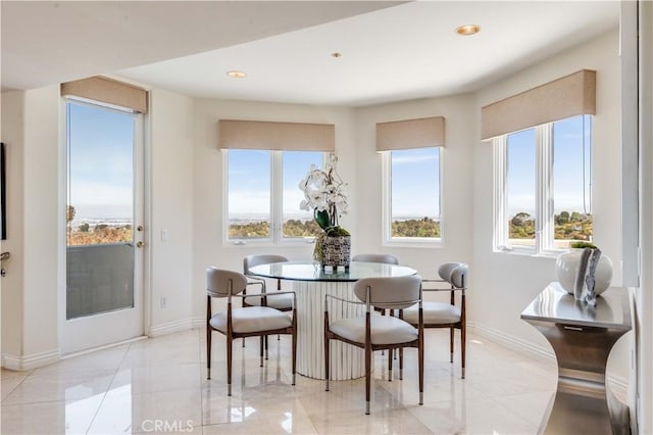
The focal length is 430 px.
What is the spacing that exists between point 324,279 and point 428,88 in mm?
2495

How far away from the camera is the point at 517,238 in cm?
398

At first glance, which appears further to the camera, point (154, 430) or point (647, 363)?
point (154, 430)

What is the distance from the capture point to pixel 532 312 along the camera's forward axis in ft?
6.08

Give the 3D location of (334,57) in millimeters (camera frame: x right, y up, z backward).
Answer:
(62, 1301, -3494)

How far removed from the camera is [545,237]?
11.9ft

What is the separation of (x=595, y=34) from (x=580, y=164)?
3.07 feet

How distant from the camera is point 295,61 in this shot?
3598mm

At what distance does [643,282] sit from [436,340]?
2.89 meters

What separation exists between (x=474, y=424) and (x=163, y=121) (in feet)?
12.6

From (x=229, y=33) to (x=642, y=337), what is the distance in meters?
2.18

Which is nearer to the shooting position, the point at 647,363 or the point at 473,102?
the point at 647,363

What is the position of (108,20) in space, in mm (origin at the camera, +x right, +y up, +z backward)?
(-1033, 931, -2033)

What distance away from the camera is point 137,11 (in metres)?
1.94

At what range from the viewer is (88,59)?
2545 millimetres

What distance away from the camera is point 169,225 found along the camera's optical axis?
441 centimetres

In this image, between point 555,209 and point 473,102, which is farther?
point 473,102

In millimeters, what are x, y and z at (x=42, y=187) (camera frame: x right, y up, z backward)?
(-2223, 236, -3355)

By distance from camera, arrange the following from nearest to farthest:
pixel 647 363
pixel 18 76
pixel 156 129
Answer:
pixel 647 363 < pixel 18 76 < pixel 156 129

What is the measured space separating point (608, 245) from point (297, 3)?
103 inches

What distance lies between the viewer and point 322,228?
3471 millimetres

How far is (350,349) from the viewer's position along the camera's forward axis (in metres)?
3.11

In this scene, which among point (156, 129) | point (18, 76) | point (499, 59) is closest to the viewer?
point (18, 76)
